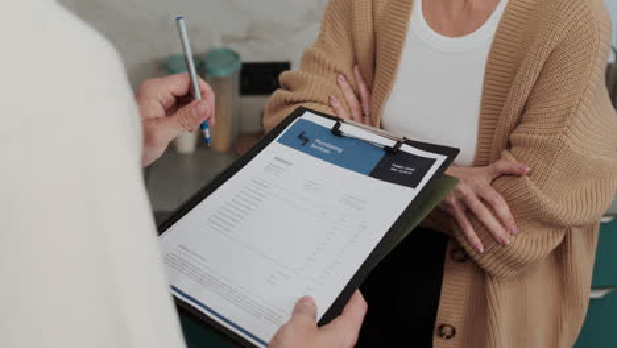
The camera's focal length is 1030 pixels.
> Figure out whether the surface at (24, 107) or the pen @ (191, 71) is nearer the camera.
surface at (24, 107)
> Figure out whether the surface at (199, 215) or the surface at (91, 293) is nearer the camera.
surface at (91, 293)
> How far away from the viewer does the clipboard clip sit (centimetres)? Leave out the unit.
130
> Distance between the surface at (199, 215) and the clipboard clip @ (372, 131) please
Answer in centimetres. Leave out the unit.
25
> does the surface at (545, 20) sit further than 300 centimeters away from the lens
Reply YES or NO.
NO
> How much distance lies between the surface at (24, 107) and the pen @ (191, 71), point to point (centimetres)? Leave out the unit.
49
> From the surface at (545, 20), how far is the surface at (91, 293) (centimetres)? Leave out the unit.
78
